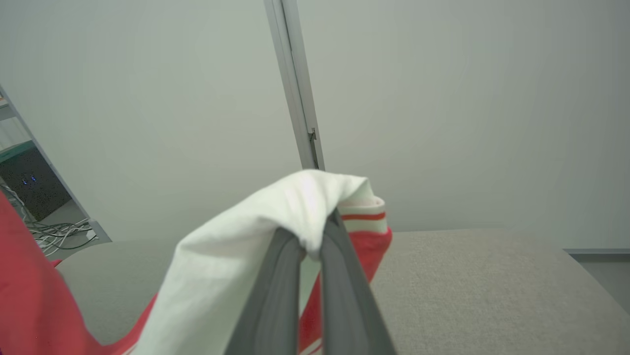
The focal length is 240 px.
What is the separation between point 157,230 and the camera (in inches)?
37.81

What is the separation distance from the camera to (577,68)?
0.46 m

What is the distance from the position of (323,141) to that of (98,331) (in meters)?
0.58

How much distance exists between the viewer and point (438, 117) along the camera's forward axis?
1.865 feet

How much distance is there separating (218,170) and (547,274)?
78.2 centimetres

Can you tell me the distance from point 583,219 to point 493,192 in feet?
0.86

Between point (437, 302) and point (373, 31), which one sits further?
point (373, 31)

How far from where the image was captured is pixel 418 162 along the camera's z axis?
635mm

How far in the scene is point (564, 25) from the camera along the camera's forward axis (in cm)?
43.4

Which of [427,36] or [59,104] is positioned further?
[59,104]

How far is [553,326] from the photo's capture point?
264 millimetres

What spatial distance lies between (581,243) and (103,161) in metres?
1.55

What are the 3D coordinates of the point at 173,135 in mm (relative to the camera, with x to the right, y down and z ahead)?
(-429, -117, 730)

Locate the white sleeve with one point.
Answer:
(276, 211)

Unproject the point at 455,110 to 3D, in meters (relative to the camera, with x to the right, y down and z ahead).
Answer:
(0.327, -0.146, 0.553)

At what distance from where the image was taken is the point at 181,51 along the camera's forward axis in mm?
603

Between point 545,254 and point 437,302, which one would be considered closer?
point 437,302

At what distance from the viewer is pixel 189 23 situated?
567 mm
